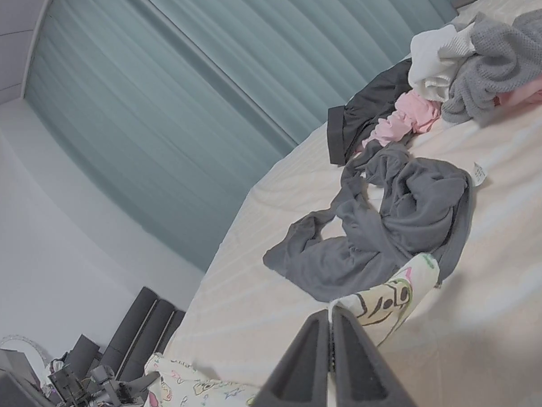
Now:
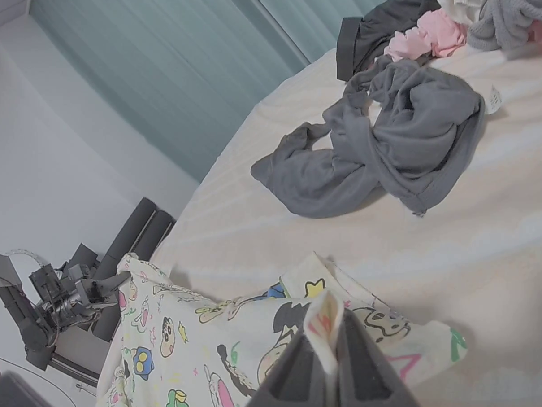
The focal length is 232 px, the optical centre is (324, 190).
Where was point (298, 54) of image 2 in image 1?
[284, 136]
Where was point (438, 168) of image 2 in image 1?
[444, 243]
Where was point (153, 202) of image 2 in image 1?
[153, 291]
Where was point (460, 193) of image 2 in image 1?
[467, 261]
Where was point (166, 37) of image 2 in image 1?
[158, 129]
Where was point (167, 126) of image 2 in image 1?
[163, 214]
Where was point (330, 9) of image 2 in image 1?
[308, 91]
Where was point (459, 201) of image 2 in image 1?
[467, 269]
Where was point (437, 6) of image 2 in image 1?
[409, 87]
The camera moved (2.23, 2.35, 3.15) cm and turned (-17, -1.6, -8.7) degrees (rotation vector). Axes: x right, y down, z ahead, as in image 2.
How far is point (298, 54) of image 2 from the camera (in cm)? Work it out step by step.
In image 1: (284, 136)
Lens distortion: too large to triangulate
Estimated depth ~ 125.4 cm
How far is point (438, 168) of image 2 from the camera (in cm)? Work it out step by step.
In image 1: (444, 243)
Lens distortion: too large to triangulate
Estimated depth ~ 16.9 cm
